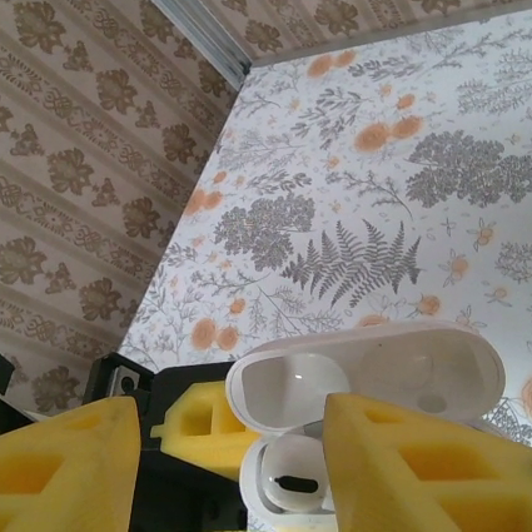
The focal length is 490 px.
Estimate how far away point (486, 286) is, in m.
0.408
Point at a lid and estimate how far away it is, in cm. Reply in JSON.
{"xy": [434, 368], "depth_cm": 10.0}
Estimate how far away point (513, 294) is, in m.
0.391
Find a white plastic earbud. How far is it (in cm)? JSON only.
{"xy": [294, 485], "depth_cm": 10.9}
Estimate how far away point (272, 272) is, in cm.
56.8
